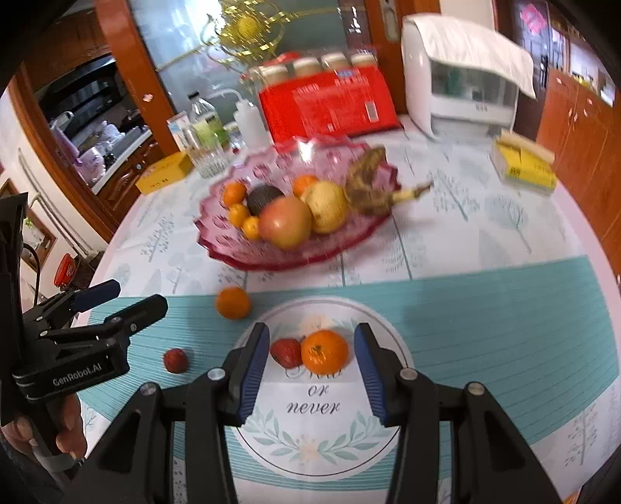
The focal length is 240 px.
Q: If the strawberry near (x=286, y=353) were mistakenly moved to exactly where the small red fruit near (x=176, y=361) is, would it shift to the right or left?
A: left
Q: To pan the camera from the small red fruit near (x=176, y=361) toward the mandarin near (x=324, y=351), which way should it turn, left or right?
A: right
